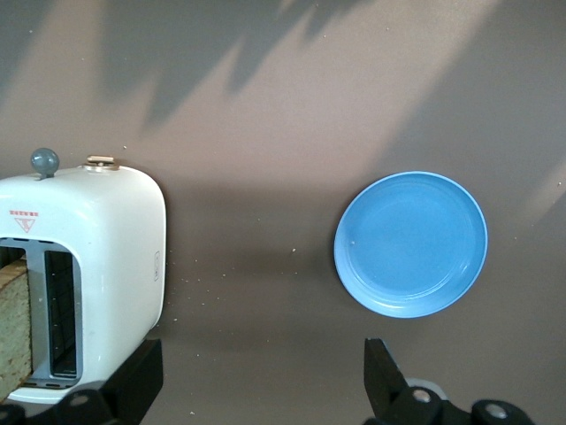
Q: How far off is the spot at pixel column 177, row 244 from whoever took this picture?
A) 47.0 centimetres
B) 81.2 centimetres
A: A) 47.0 centimetres
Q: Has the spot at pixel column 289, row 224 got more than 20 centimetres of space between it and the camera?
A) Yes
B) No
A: A) Yes
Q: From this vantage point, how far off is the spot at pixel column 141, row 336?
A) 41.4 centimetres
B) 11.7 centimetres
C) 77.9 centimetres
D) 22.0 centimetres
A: A) 41.4 centimetres
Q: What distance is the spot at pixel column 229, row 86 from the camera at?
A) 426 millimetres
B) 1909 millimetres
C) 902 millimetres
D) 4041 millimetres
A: A) 426 millimetres
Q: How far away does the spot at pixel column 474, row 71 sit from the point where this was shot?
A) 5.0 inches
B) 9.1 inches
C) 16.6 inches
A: C) 16.6 inches
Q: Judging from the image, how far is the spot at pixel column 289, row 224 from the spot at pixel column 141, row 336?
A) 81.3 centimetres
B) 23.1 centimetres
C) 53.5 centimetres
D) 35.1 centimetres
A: B) 23.1 centimetres
